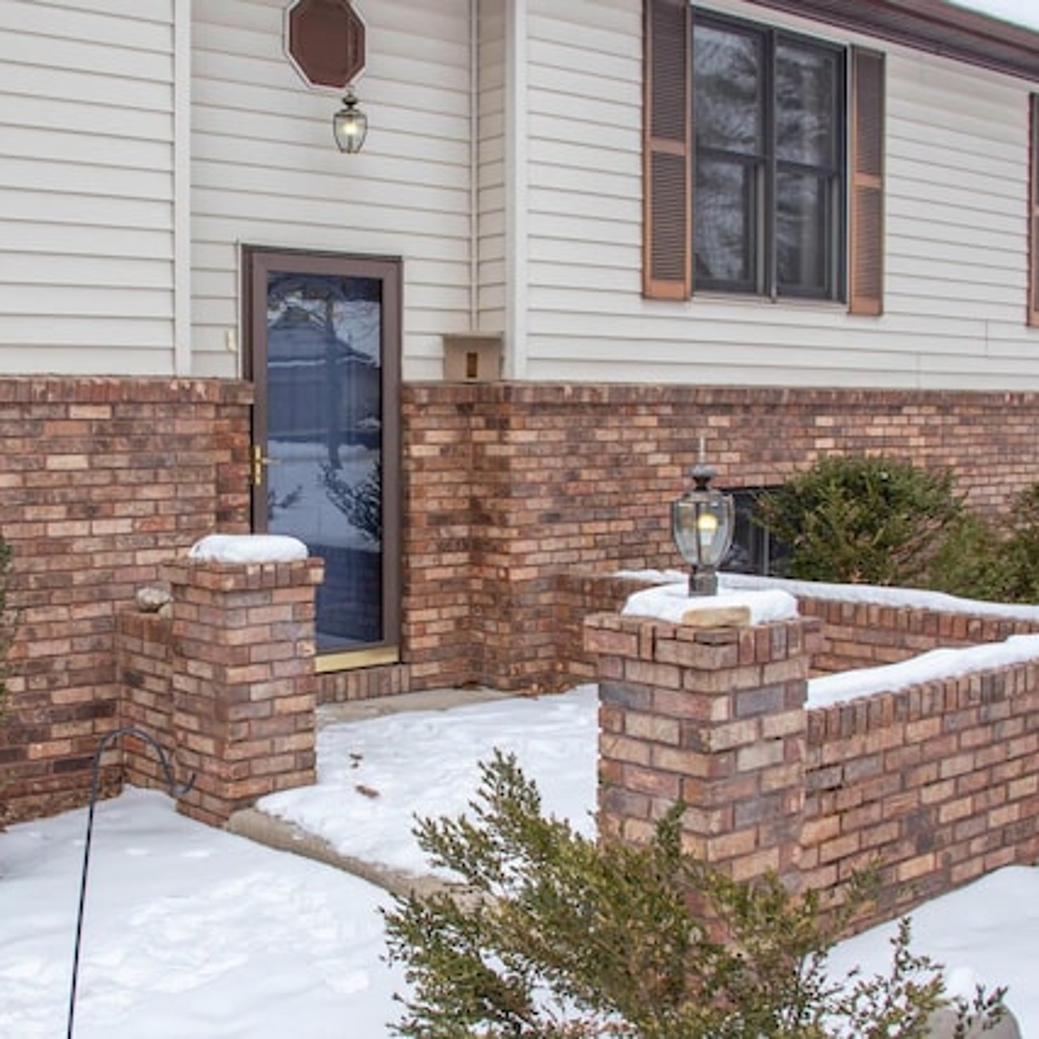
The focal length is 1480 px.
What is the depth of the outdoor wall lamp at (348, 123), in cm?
764.1
